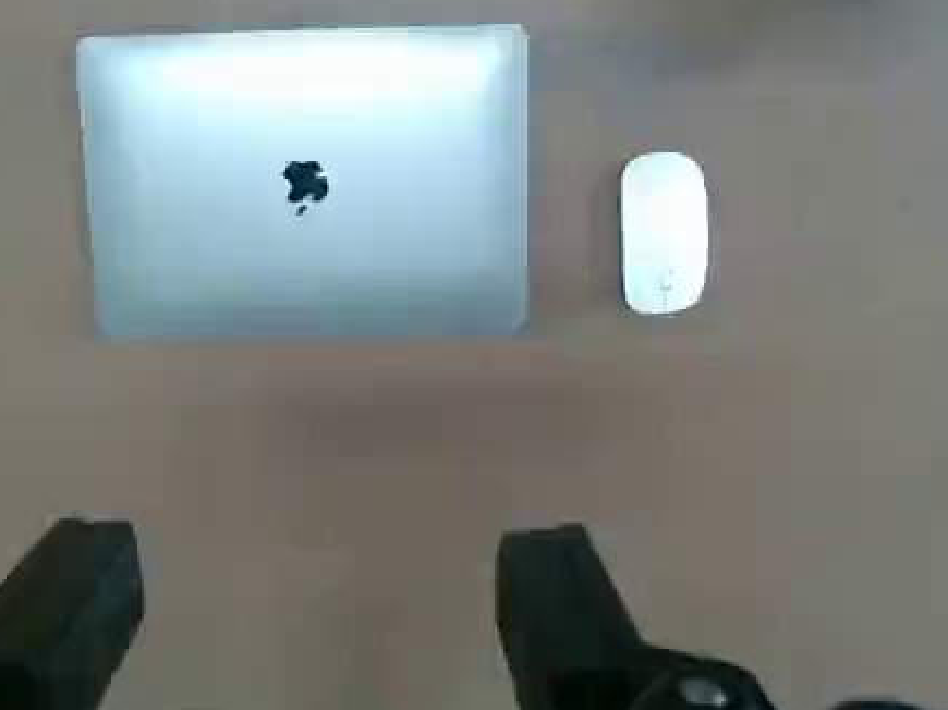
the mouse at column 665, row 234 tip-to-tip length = 11 cm.
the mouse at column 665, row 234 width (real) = 6 cm.
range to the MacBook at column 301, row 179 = 58 cm.
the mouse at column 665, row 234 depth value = 58 cm.
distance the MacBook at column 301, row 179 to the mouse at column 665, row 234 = 25 cm.
